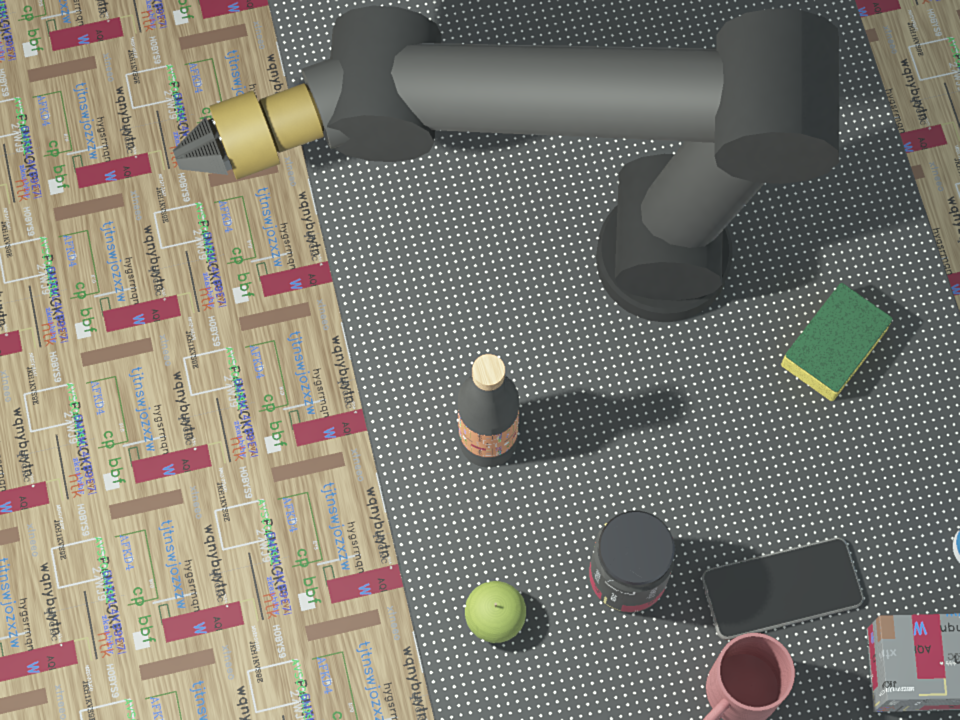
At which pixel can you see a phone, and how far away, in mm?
(782, 588), 2051 mm

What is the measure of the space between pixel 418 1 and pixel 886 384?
0.668 meters

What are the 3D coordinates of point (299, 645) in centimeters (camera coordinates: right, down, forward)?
(-24.1, 38.1, 271.5)

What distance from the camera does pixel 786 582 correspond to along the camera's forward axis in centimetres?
205.3

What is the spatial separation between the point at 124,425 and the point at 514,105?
3.647 feet

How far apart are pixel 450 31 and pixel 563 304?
0.345 m

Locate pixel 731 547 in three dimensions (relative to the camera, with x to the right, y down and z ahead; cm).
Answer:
(25.6, 19.1, 207.3)

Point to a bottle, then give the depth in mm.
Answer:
(488, 414), 1951 mm

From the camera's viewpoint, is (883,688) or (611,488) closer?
(883,688)

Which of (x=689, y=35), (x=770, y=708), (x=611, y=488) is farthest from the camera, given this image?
(x=689, y=35)

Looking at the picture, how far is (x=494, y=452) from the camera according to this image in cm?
204.9

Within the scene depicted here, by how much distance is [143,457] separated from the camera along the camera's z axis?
2798 millimetres

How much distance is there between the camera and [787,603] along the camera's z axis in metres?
2.046

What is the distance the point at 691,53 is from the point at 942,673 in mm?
648

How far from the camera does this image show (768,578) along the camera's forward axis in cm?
205.4

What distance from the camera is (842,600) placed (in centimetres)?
204.6

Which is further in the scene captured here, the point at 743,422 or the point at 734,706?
the point at 743,422

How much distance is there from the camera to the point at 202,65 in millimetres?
2989

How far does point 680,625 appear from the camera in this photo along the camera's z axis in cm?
204.7
